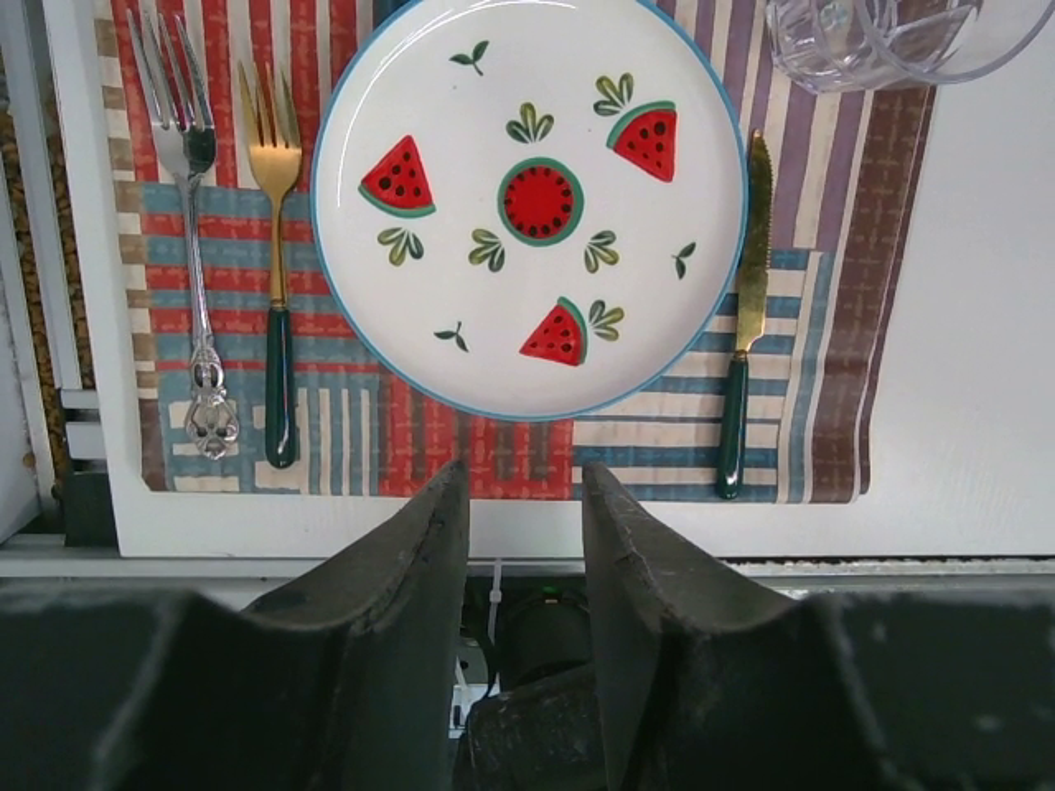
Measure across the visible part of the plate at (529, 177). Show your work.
Actual size ~ 20.7 cm
Edge pixels: (312, 210), (744, 210)
Size in pixels = 744 - 312 = 432 px
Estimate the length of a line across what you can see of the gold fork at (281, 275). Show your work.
Actual size ~ 19.1 cm
Edge pixels: (267, 68), (294, 460)
Size in pixels = sqrt((294 - 267)**2 + (460 - 68)**2) = 393 px
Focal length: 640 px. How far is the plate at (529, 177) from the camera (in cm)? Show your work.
Distance from the camera = focal length * actual size / size in pixels = 640 * 20.7 / 432 = 30.7 cm
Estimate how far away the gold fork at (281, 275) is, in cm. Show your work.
Distance from the camera = focal length * actual size / size in pixels = 640 * 19.1 / 393 = 31.1 cm
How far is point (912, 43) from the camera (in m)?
0.289
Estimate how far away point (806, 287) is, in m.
0.349
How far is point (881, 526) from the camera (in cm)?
40.1
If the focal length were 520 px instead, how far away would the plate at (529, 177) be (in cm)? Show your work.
Distance from the camera = focal length * actual size / size in pixels = 520 * 20.7 / 432 = 24.9 cm
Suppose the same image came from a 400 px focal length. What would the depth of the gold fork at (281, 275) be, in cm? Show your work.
Distance from the camera = focal length * actual size / size in pixels = 400 * 19.1 / 393 = 19.4 cm
